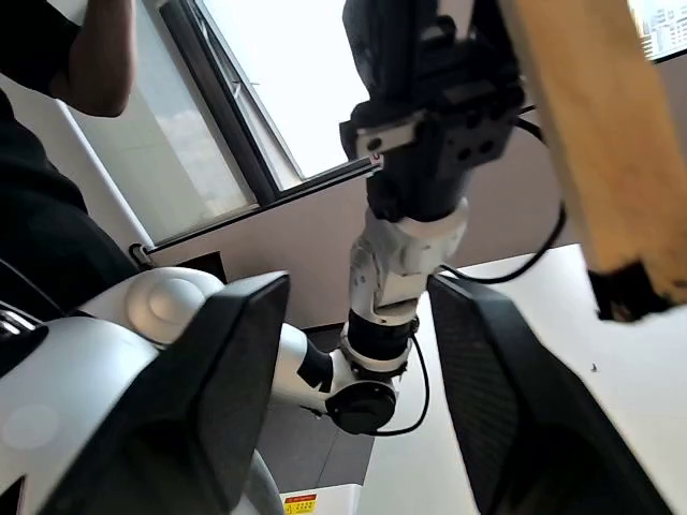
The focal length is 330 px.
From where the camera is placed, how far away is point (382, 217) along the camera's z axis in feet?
0.629

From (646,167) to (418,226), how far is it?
0.105 m

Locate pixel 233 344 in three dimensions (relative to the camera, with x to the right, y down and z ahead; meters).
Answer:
(-0.023, 0.014, 0.064)

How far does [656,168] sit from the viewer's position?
103mm

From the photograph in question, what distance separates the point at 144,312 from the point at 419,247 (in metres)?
0.212

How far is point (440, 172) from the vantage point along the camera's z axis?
5.83 inches

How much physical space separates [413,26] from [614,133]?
0.086 m

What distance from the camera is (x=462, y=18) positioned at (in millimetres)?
159

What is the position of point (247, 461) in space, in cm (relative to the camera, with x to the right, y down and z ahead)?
(-2.3, 4.3, 7.4)

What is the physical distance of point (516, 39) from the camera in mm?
102

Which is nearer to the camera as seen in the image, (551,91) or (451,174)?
(551,91)

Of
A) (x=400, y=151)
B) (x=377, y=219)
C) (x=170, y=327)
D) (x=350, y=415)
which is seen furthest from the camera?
(x=350, y=415)

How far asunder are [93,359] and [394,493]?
334 mm

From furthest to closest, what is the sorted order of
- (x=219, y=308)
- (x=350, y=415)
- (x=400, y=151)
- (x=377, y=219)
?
(x=350, y=415) → (x=377, y=219) → (x=400, y=151) → (x=219, y=308)

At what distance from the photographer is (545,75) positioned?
9.9cm

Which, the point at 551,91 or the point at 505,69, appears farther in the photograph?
the point at 505,69

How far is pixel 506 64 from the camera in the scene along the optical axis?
0.439ft

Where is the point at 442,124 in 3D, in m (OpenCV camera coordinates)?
(0.038, -0.060, 0.134)

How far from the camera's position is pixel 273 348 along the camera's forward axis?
0.088m

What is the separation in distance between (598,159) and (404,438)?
0.407 metres

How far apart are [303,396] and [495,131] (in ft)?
0.874

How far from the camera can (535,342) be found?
6.4 cm

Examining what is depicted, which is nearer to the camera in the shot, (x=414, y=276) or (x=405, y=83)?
(x=405, y=83)
